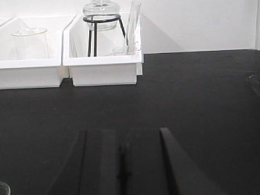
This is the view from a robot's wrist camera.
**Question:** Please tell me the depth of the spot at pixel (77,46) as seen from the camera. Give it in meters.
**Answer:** Somewhere near 0.74 m.

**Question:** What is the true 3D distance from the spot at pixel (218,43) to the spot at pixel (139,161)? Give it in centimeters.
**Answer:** ~85 cm

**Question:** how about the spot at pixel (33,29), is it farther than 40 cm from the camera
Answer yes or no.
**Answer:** Yes

